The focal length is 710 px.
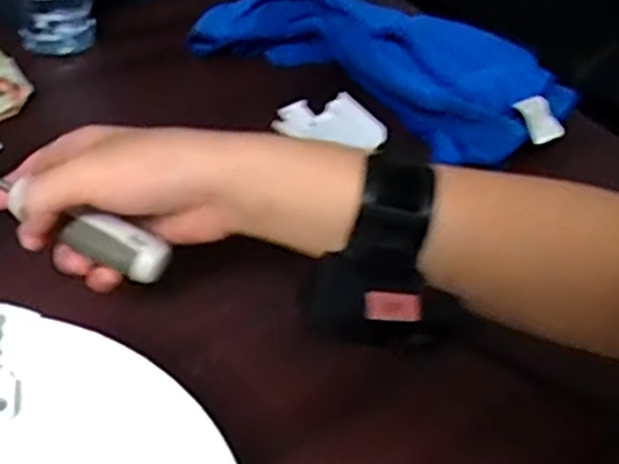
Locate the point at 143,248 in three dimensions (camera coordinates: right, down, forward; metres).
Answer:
(-0.082, 0.008, 0.348)

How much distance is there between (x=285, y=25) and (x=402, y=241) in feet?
1.18

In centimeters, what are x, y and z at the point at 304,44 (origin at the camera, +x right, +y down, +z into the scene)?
(-0.5, -16.4, 63.1)

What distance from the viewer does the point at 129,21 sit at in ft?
2.66

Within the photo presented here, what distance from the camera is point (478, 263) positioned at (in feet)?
1.11

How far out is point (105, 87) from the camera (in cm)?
64.8

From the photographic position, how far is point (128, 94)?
2.139 ft

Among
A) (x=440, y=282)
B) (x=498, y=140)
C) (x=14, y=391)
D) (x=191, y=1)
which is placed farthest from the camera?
(x=191, y=1)

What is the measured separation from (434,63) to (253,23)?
6.59 inches

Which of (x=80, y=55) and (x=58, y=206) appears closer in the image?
(x=58, y=206)

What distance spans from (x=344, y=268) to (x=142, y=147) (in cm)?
10.7

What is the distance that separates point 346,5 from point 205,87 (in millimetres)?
153

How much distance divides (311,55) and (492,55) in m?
0.15

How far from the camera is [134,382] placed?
314 millimetres

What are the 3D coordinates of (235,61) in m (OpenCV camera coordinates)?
(-0.068, -0.157, 0.658)

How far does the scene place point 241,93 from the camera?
2.180 feet

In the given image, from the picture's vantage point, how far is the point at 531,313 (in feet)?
1.13

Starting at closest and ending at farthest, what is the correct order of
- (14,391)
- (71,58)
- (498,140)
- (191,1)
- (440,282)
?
(14,391), (440,282), (498,140), (71,58), (191,1)

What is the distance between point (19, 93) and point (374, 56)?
0.29 meters

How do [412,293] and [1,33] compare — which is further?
[1,33]

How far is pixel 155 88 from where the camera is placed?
66.3 cm

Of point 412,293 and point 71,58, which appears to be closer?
point 412,293

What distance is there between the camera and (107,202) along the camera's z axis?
0.32 m
